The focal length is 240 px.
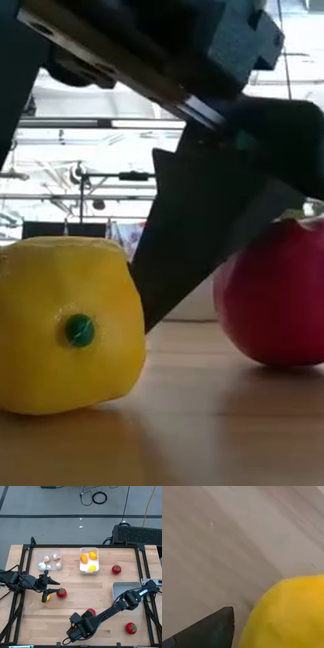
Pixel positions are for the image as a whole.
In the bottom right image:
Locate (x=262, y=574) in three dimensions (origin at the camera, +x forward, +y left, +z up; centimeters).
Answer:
(12.7, -1.1, -0.4)

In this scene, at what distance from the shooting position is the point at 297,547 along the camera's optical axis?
12.3 centimetres

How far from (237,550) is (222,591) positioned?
24mm

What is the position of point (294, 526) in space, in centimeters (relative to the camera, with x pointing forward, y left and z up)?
(12.4, -2.8, 2.2)

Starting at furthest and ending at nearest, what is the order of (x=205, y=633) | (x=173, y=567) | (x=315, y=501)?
1. (x=173, y=567)
2. (x=315, y=501)
3. (x=205, y=633)

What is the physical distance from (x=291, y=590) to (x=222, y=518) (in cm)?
6.7

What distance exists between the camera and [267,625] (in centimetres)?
8.5

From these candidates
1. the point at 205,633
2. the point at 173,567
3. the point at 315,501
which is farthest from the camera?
the point at 173,567

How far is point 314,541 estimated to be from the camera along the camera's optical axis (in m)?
0.121

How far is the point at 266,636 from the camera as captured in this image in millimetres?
84

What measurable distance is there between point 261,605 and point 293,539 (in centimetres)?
4.8

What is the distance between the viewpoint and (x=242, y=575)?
0.131 meters

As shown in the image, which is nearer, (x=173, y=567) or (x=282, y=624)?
(x=282, y=624)

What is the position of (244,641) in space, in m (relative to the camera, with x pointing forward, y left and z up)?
(0.093, -0.001, -0.030)

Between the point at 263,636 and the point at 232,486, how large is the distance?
88 mm

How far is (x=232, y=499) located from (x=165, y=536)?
1.76 inches

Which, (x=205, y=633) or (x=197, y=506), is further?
(x=197, y=506)

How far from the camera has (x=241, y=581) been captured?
0.131 metres

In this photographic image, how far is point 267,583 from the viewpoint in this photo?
12.6 cm

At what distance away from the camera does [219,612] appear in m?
0.100

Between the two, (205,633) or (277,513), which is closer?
(205,633)

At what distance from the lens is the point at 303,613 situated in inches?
3.20
